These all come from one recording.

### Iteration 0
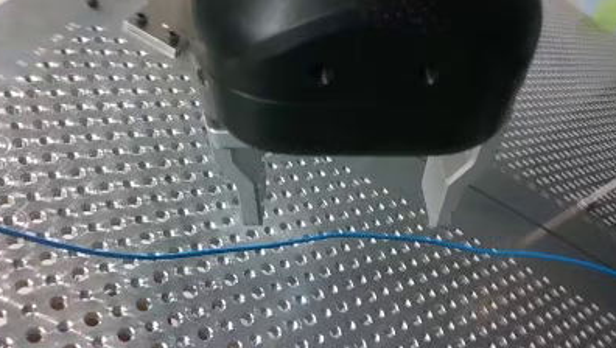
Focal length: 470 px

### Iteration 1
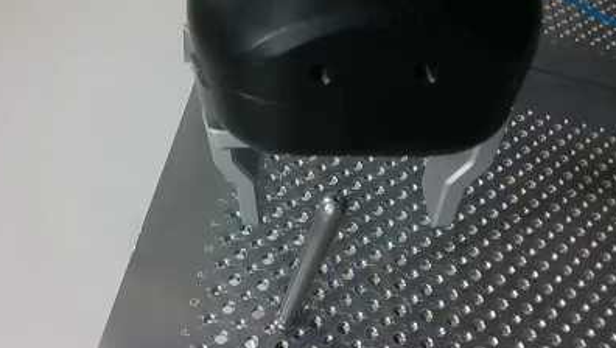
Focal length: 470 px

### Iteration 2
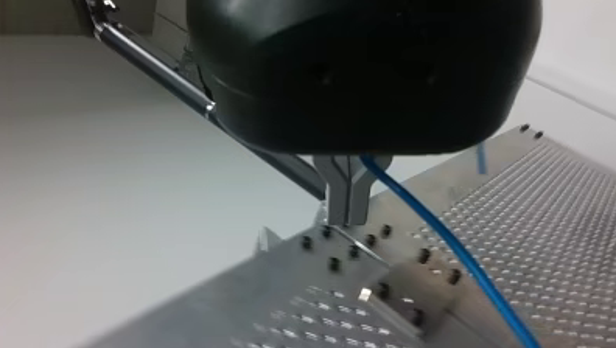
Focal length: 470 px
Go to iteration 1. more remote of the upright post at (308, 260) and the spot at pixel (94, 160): the spot at pixel (94, 160)
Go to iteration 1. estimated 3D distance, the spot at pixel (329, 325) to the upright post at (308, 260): 11.1 cm
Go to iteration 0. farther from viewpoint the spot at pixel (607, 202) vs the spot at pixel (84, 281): the spot at pixel (607, 202)
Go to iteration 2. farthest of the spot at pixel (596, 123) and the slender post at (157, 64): the spot at pixel (596, 123)
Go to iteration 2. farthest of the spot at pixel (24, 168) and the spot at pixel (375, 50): the spot at pixel (24, 168)
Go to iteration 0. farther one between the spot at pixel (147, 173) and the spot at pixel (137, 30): the spot at pixel (137, 30)
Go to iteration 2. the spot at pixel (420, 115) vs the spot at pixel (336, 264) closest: the spot at pixel (420, 115)
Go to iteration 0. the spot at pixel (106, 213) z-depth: 30.4 cm
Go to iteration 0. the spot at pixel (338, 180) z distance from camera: 40.8 cm
